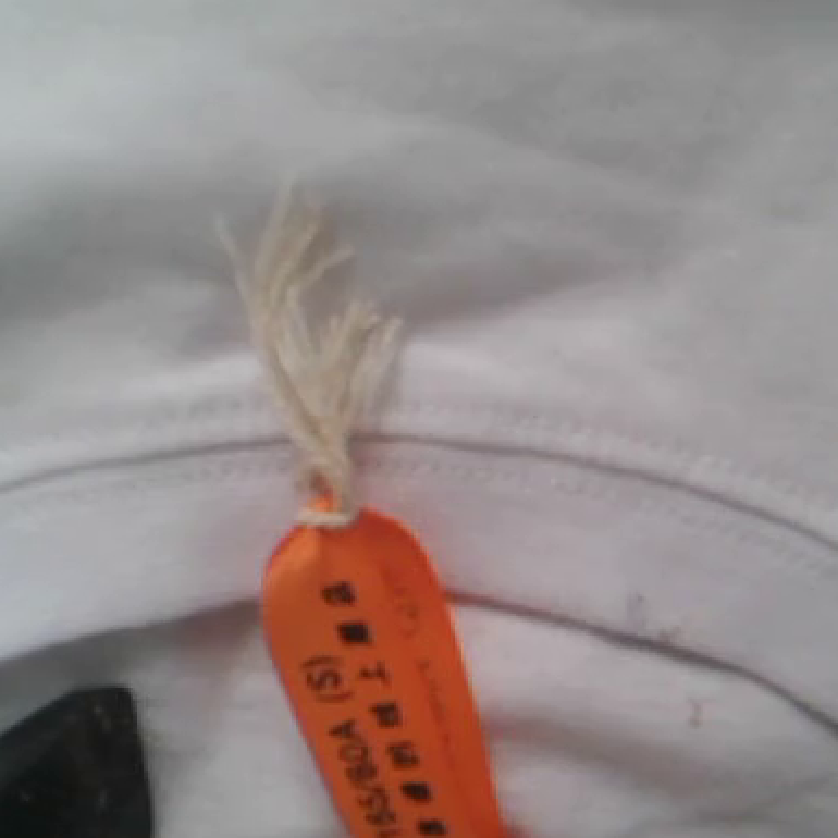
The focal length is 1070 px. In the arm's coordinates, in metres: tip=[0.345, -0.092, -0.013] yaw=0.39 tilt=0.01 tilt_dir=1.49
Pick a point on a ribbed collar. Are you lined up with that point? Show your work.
Ribbed collar: at (725, 545)
Going straight down, the gripper lands at: (562, 747)
Gap right in the picture ~ 0.017 m
Gap up in the picture ~ 0.024 m
Picture right, in the arm's axes = (cos(yaw), sin(yaw)) = (cos(0.39), sin(0.39)) = (0.925, 0.380)
Picture up, in the arm's axes = (-sin(yaw), cos(yaw)) = (-0.380, 0.925)
Move = gap right * picture right + gap up * picture up = 0.017 * (0.925, 0.380) + 0.024 * (-0.380, 0.925) = (0.007, 0.029) m
New position = tip + move = (0.345, -0.092) + (0.007, 0.029) = (0.352, -0.063) m
Distance to move = sqrt(0.007**2 + 0.029**2) = 0.030 m
Lined up (within 0.02 m)? 0.030 >= 0.02, so no
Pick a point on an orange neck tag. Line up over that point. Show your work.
Orange neck tag: at (388, 695)
Going straight down, the gripper lands at: (562, 747)
Gap right in the picture ~ -0.018 m
Gap up in the picture ~ 0.012 m
Picture right, in the arm's axes = (cos(yaw), sin(yaw)) = (cos(0.39), sin(0.39)) = (0.925, 0.380)
Picture up, in the arm's axes = (-sin(yaw), cos(yaw)) = (-0.380, 0.925)
Move = gap right * picture right + gap up * picture up = -0.018 * (0.925, 0.380) + 0.012 * (-0.380, 0.925) = (-0.021, 0.004) m
New position = tip + move = (0.345, -0.092) + (-0.021, 0.004) = (0.324, -0.088) m
Distance to move = sqrt((-0.021)**2 + 0.004**2) = 0.021 m
Lined up before the move (within 0.02 m)? 0.021 >= 0.02, so no
